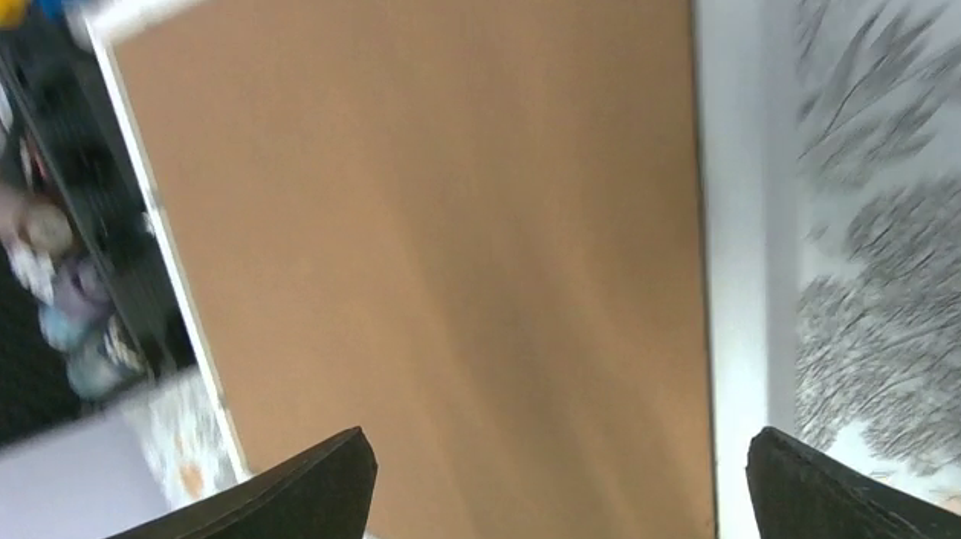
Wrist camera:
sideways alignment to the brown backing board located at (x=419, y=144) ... Left: 2.2 inches
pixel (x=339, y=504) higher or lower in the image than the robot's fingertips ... Lower
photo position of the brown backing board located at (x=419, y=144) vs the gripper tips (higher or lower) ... Higher
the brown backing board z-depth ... 10.2 inches
